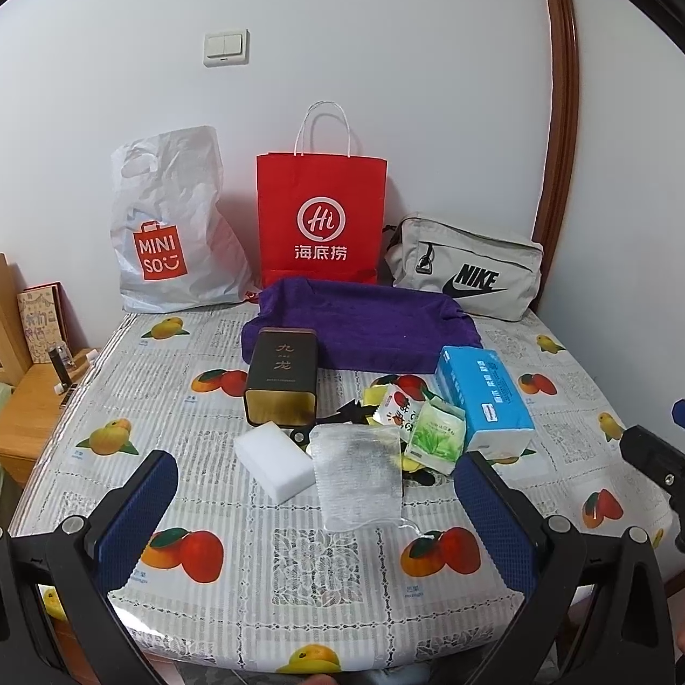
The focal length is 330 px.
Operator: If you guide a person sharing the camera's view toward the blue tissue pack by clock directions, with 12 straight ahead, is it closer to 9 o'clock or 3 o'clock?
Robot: 3 o'clock
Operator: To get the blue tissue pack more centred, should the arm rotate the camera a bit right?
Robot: yes
